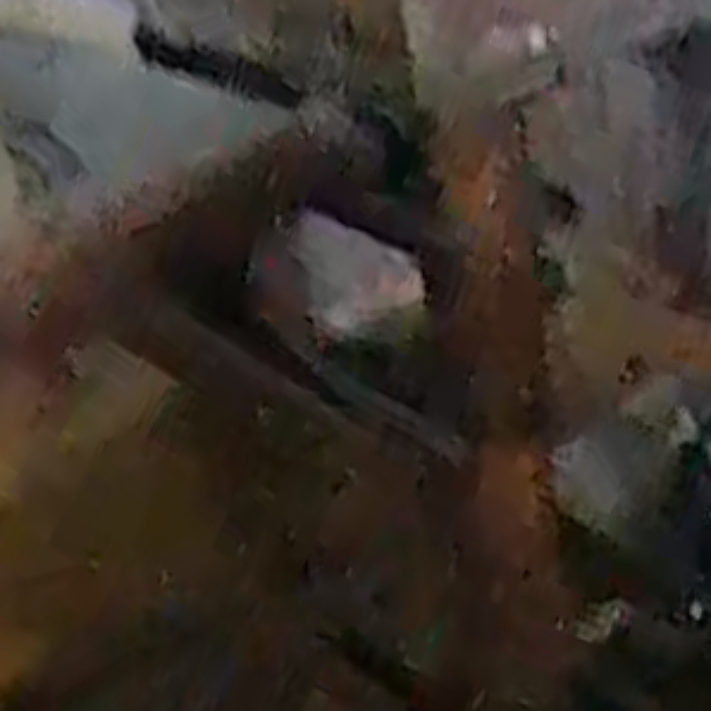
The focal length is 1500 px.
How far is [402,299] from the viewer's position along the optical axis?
1.118 meters

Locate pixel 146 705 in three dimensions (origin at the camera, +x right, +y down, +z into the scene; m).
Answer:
(-0.182, 0.305, 1.344)

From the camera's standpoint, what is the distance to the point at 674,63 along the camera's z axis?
1.204m

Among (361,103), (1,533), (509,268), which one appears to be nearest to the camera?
(361,103)

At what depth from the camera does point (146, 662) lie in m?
1.357

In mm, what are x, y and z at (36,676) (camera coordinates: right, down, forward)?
(-281, 283, 1363)

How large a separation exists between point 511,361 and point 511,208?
19.4cm

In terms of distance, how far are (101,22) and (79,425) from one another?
43.0 centimetres

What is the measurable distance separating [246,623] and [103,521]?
0.154m

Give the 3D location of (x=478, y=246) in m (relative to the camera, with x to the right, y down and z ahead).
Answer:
(0.085, -0.075, 1.031)

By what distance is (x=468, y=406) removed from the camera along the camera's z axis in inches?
47.95

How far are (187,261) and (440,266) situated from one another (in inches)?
7.35

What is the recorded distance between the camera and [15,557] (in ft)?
4.479

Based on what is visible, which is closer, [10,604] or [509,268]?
[509,268]

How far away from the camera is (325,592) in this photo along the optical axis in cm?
126.6

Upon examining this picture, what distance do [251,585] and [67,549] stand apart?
0.175 meters

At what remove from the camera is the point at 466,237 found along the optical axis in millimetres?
1024

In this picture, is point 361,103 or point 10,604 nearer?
point 361,103

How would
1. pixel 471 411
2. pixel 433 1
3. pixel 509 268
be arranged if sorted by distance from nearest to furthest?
1. pixel 433 1
2. pixel 509 268
3. pixel 471 411

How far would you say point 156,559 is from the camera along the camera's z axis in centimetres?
135.9

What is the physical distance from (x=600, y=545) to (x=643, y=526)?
70mm

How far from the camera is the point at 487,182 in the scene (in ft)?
3.148

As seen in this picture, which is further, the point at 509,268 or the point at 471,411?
the point at 471,411
